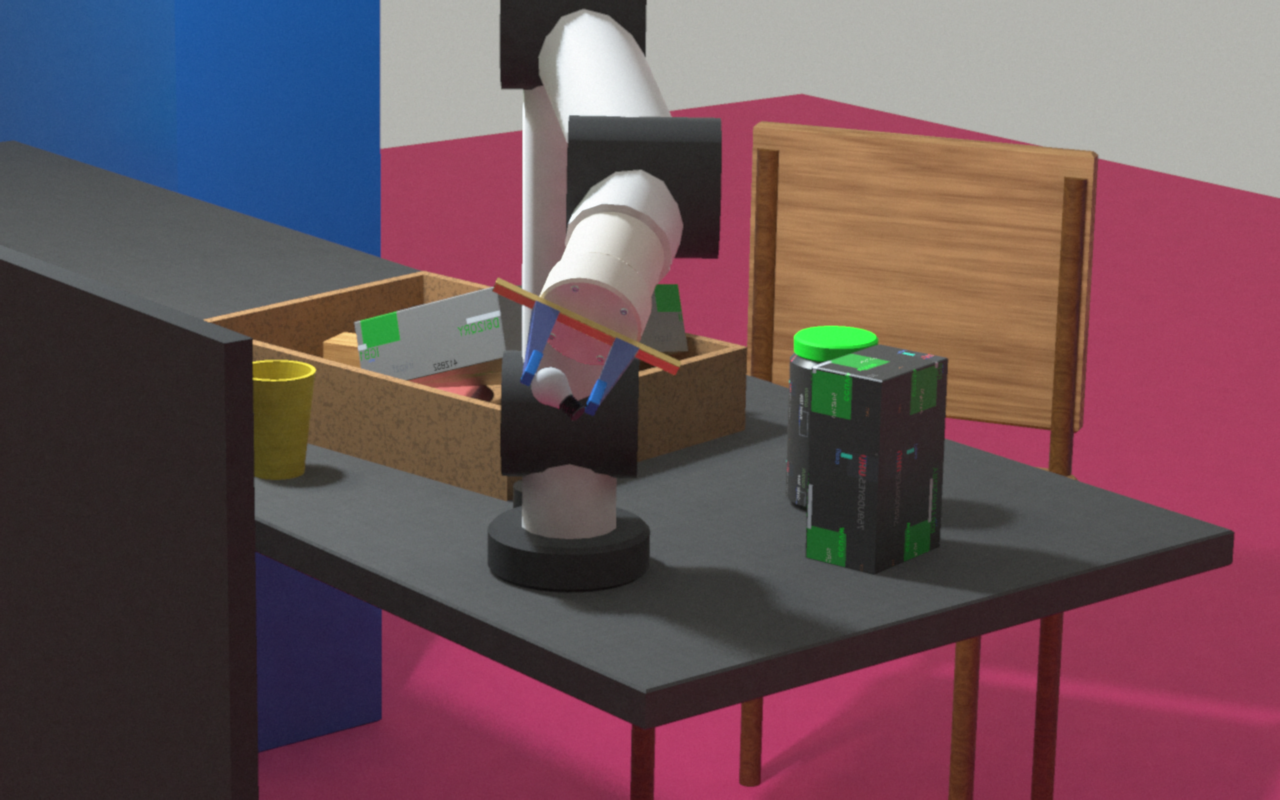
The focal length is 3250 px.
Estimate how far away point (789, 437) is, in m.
2.619
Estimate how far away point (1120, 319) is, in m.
6.556
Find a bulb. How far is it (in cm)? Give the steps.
Pixel: (556, 392)
Edge pixels: (534, 377), (583, 405)
Apparent size = √((583 − 534)² + (405 − 377)²) = 56 px
Physical size ≈ 3.5 cm
Depth = focal length × physical size ÷ apparent size = 3250 × 3.5 ÷ 56 = 203.1 cm
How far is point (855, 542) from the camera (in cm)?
247.1
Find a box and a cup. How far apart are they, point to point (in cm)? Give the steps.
Box: at (876, 458), depth ≈ 244.3 cm
Cup: at (281, 417), depth ≈ 265.7 cm
Gap in the image plane ≈ 47.1 cm
Depth gap = 265.7 − 244.3 = 21.4 cm
Distance = √(gap in the image plane² + depth gap²) = √(47.1² + 21.4²) = 51.7 cm
